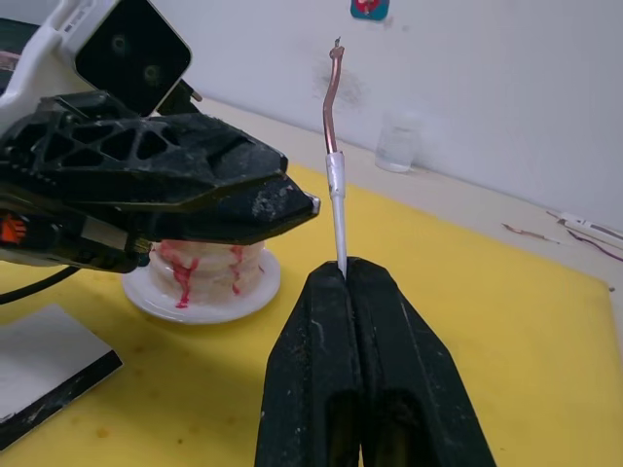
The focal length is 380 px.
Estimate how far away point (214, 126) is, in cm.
10.1
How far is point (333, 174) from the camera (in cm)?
10.4
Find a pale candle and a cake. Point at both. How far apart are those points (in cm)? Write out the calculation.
Pale candle: pixel (338, 179), depth ≈ 10.3 cm
Cake: pixel (209, 272), depth ≈ 25.4 cm
Offset in the image plane ≈ 8.5 cm
Depth offset = 25.4 - 10.3 = 15.1 cm
Total distance = √(offset in the image plane² + depth offset²) = √(8.5² + 15.1²) = 17.3 cm
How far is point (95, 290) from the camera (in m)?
0.275
